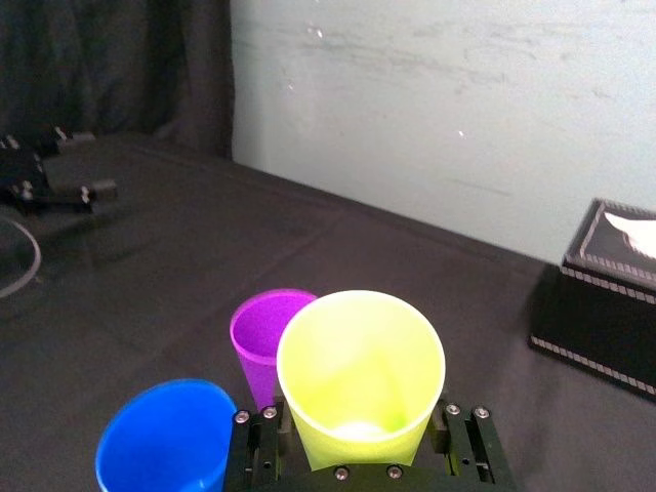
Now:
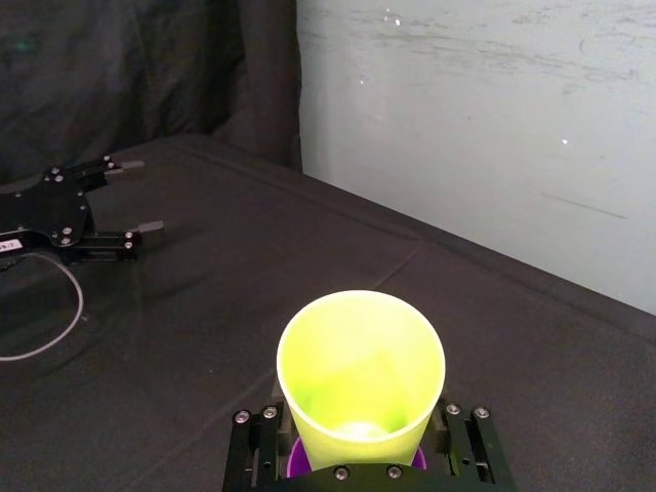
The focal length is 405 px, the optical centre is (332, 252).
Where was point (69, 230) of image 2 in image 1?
[28, 184]
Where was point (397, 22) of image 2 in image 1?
[319, 33]
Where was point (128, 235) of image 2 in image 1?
[85, 191]
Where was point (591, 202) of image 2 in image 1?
[485, 183]
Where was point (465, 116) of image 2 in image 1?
[381, 114]
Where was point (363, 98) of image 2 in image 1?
[292, 102]
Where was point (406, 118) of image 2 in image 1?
[331, 118]
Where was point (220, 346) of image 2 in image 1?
[169, 292]
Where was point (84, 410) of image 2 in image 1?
[45, 346]
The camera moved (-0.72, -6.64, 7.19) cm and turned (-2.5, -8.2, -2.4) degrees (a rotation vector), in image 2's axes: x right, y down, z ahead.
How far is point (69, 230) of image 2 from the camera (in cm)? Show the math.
Same point in image 1: (28, 184)
Lens distortion: small
With the camera's turn undone = (28, 184) rotated by (2.5, 8.2, 2.4) degrees = (111, 162)
Shift in y = 162 - 230 = -68 px
Pixels from centre = 162 - 252 = -90 px
Depth = (focal length × move down - pixels from centre × move ahead) / shift = (405 × (-6.64) - (-90) × 7.19) / (-68) = (-2689.2 - (-647.1)) / (-68) = -2042.1 / (-68) = 30.0 cm
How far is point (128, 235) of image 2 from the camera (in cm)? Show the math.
Same point in image 1: (85, 191)
Lens distortion: small
With the camera's turn undone = (85, 191) rotated by (2.5, 8.2, 2.4) degrees = (160, 169)
Shift in y = 169 - 235 = -66 px
Pixels from centre = 169 - 252 = -83 px
Depth = (focal length × move down - pixels from centre × move ahead) / shift = (405 × (-6.64) - (-83) × 7.19) / (-66) = (-2689.2 - (-596.77)) / (-66) = -2092.43 / (-66) = 31.7 cm
